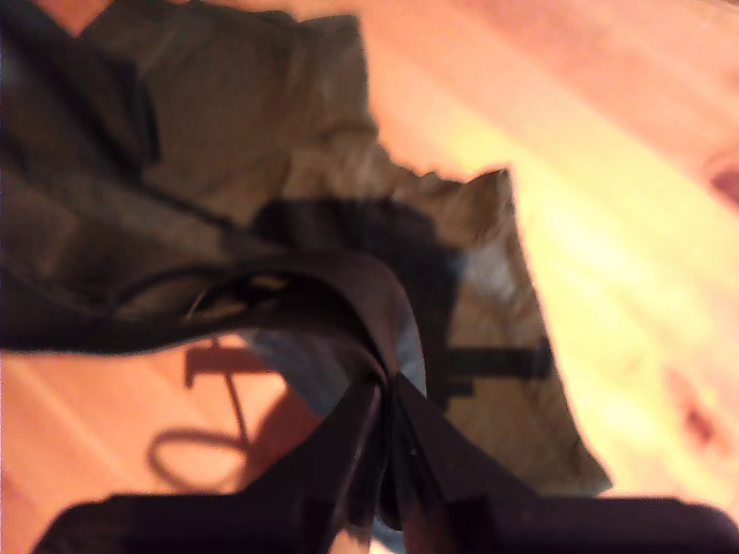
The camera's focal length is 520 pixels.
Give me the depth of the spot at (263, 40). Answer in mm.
roughly 311 mm
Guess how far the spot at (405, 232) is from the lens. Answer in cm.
roughly 28.8 cm
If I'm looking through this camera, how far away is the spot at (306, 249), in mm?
roughly 286 mm
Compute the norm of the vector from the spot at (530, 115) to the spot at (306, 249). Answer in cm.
roughly 15.4 cm
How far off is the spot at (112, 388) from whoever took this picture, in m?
roughly 0.293 m
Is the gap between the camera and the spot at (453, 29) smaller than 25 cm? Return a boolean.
false
